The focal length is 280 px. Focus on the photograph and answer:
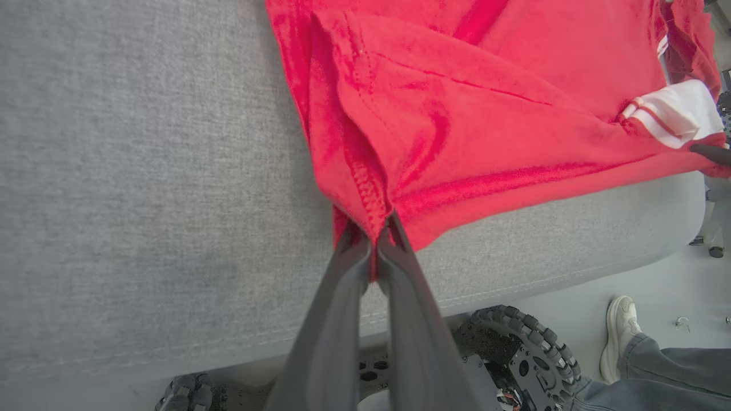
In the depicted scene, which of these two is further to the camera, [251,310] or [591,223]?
[591,223]

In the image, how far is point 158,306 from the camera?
101mm

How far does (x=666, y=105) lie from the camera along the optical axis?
211mm

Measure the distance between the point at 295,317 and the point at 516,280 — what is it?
6.05 inches

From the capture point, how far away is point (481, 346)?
0.43 m

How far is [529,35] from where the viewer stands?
0.17m

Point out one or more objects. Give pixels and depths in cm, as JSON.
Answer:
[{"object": "studded wheel", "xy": [526, 343], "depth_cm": 41.8}]

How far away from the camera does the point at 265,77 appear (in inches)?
4.36

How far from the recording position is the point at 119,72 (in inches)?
3.53

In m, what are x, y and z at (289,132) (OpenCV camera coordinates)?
(-0.031, -0.028, 0.115)

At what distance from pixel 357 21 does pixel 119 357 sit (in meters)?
0.16

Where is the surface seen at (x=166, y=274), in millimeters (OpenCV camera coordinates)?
(-72, 27, 100)

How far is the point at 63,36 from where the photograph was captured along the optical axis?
3.25 inches

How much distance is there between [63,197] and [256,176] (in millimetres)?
60

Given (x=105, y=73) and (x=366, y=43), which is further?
(x=366, y=43)

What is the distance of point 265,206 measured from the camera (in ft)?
0.37

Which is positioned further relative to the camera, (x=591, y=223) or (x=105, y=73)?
(x=591, y=223)

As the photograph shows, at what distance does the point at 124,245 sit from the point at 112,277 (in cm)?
1.2
